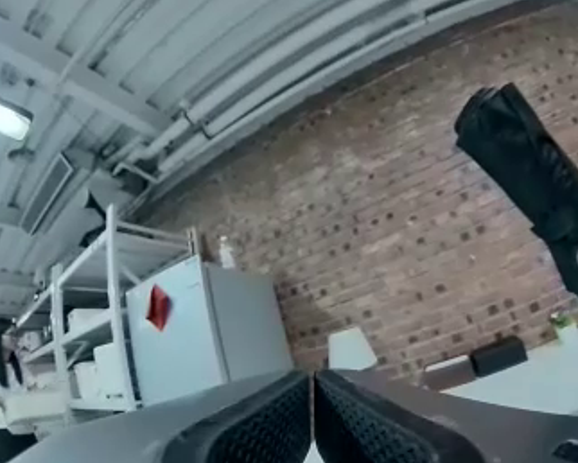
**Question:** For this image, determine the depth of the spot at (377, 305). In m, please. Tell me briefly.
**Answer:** 1.21m.

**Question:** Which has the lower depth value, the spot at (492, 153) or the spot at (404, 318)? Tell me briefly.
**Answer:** The spot at (492, 153), it seems.

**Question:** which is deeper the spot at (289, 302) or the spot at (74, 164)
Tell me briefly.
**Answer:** The spot at (74, 164) is further away.

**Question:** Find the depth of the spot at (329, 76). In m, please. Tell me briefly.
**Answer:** About 1.57m.

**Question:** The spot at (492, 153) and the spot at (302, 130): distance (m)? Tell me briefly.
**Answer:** It's about 1.57m.

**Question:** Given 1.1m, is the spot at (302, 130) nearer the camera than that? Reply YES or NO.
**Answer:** NO

